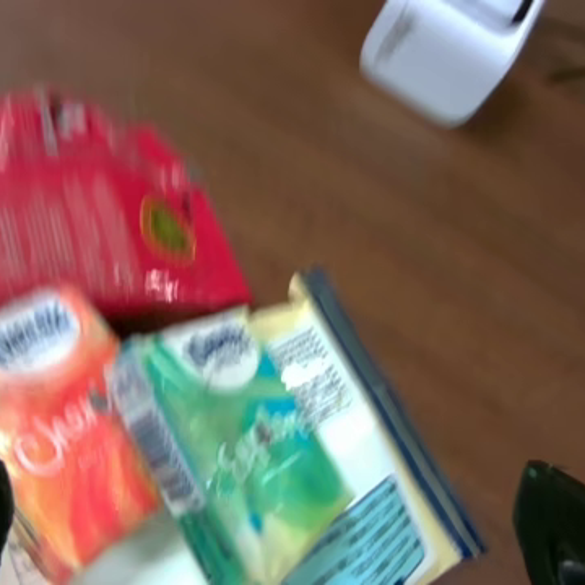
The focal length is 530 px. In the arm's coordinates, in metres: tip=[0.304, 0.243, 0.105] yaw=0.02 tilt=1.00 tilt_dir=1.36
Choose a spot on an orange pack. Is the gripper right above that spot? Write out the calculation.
Orange pack: pixel (13, 381)
Spot straight below the gripper: (191, 521)
Gap right in the picture ~ -0.052 m
Gap up in the picture ~ 0.035 m
Picture right, in the arm's axes = (cos(yaw), sin(yaw)) = (cos(0.02), sin(0.02)) = (1.000, 0.020)
Picture up, in the arm's axes = (-sin(yaw), cos(yaw)) = (-0.020, 1.000)
Move = gap right * picture right + gap up * picture up = -0.052 * (1.000, 0.020) + 0.035 * (-0.020, 1.000) = (-0.053, 0.034) m
Goal = tip + move = (0.304, 0.243) + (-0.053, 0.034) = (0.251, 0.277) m
Distance to move = sqrt((-0.053)**2 + 0.034**2) = 0.063 m
Lined up (within 0.02 m)? 0.063 >= 0.02, so no
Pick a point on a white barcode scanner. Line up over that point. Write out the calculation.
White barcode scanner: pixel (442, 46)
Spot straight below the gripper: (191, 521)
Gap right in the picture ~ 0.142 m
Gap up in the picture ~ 0.285 m
Picture right, in the arm's axes = (cos(yaw), sin(yaw)) = (cos(0.02), sin(0.02)) = (1.000, 0.020)
Picture up, in the arm's axes = (-sin(yaw), cos(yaw)) = (-0.020, 1.000)
Move = gap right * picture right + gap up * picture up = 0.142 * (1.000, 0.020) + 0.285 * (-0.020, 1.000) = (0.136, 0.288) m
Goal = tip + move = (0.304, 0.243) + (0.136, 0.288) = (0.440, 0.531) m
Distance to move = sqrt(0.136**2 + 0.288**2) = 0.318 m
Lined up already (within 0.02 m)? 0.318 >= 0.02, so no
